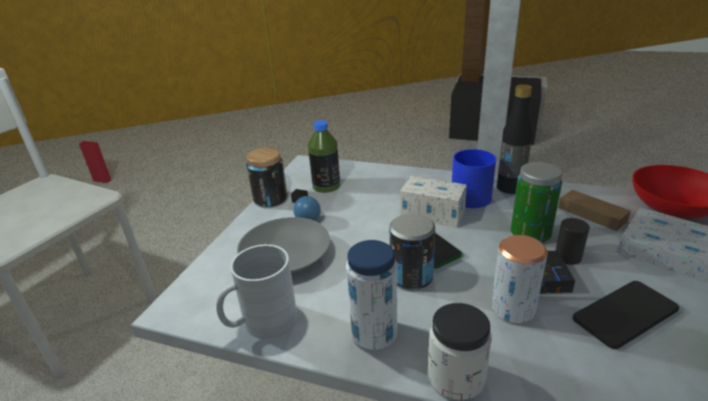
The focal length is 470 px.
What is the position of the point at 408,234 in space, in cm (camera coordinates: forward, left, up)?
(72.7, -8.5, -5.3)

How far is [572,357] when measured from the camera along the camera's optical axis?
0.65 m

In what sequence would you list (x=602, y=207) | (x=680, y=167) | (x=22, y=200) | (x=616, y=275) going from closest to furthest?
(x=616, y=275) < (x=602, y=207) < (x=680, y=167) < (x=22, y=200)

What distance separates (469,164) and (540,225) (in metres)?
0.24

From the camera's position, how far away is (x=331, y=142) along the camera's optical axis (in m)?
1.03

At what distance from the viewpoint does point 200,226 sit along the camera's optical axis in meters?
2.20

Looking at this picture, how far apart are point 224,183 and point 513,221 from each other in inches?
77.62

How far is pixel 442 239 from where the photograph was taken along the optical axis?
882 millimetres

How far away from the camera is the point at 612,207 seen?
0.91 meters

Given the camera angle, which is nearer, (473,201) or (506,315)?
(506,315)

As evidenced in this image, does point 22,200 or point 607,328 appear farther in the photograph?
point 22,200

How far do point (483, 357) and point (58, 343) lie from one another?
160.6 cm

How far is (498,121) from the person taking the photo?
6.862 feet

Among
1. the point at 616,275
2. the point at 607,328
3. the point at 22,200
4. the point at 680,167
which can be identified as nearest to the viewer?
the point at 607,328

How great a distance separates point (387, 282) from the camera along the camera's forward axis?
61.2 cm

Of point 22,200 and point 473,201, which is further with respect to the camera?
point 22,200

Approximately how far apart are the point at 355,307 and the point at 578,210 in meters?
0.55

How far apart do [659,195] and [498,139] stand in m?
1.18

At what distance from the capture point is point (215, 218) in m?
2.25

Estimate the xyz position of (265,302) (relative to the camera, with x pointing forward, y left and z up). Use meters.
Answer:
(0.667, 0.127, -0.145)

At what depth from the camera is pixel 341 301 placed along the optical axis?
2.509ft

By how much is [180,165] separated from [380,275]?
2445mm

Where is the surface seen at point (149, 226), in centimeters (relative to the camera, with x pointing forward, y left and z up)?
(222.2, 97.9, -12.6)
